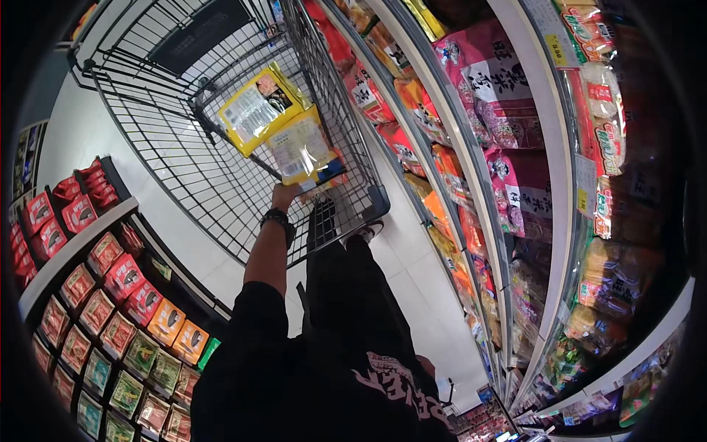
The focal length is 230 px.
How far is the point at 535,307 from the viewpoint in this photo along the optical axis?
1.642 feet

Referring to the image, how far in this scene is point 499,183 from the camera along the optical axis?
1.452 ft

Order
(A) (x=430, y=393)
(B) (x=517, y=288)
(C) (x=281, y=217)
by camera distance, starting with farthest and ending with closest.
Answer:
(B) (x=517, y=288) → (C) (x=281, y=217) → (A) (x=430, y=393)

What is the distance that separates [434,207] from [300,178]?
0.530 metres

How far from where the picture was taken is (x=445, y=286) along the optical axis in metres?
1.672

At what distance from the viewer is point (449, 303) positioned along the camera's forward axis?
1.787 meters

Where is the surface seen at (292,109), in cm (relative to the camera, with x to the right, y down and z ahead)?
(-18.5, -32.6, 59.9)

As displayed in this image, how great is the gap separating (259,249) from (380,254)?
3.399 ft

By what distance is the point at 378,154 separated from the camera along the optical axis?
1.099m

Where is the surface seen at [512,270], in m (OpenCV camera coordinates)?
(0.516, 0.164, 0.601)

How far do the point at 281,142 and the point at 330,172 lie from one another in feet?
0.571

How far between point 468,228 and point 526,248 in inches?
10.38

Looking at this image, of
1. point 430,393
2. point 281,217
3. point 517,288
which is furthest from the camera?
point 517,288

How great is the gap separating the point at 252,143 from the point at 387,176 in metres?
0.768

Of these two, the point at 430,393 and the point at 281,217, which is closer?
the point at 430,393

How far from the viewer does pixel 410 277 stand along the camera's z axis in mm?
1474

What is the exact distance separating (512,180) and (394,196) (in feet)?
2.972

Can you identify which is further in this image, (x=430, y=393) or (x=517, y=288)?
(x=517, y=288)

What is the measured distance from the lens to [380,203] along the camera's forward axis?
1.552 feet

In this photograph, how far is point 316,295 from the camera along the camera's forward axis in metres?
0.521

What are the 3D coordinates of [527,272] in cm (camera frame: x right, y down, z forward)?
(54.4, 16.4, 55.1)

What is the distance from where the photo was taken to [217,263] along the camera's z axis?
1.456 metres
